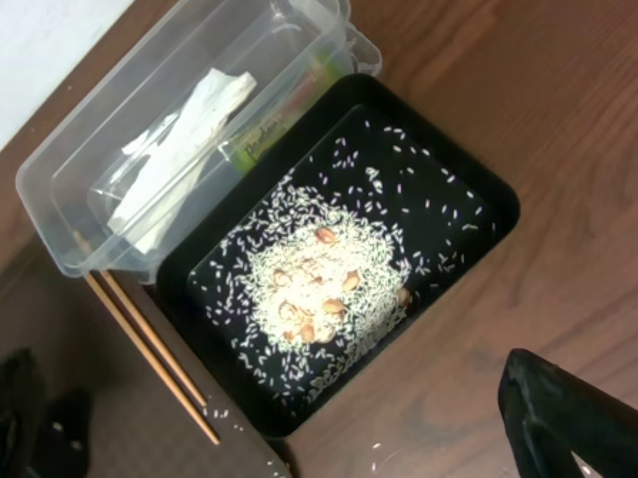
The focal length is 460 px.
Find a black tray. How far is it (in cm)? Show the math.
Pixel: (448, 184)
Edges: (210, 369), (443, 136)
Apparent size = √((443 - 210)² + (369 - 136)²) = 330 px
Physical size ≈ 28.8 cm
Depth = focal length · physical size / apparent size = 460 · 28.8 / 330 = 40.1 cm
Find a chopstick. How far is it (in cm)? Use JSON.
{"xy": [150, 357], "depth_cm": 45.1}
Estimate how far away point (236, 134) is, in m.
0.395
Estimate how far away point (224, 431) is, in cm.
41.3
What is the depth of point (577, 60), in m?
0.371
